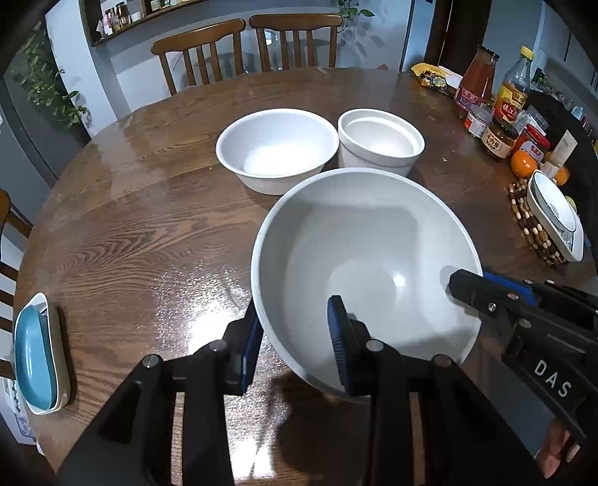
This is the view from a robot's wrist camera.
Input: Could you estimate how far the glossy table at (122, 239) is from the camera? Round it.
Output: Somewhere near 20 cm.
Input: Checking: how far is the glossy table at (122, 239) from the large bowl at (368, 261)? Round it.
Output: Approximately 25 cm.
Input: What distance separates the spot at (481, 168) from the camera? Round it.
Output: Looks like 26 cm.
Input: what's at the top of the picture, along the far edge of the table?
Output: two wooden chairs
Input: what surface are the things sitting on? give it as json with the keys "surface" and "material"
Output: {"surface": "table", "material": "wood"}
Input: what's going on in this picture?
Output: black robot grippers are around a big white bowl on a wooden table, with more bowls, dishes, bottles and jars nearby.
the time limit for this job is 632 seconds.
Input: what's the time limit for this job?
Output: the time limit is 632 seconds.
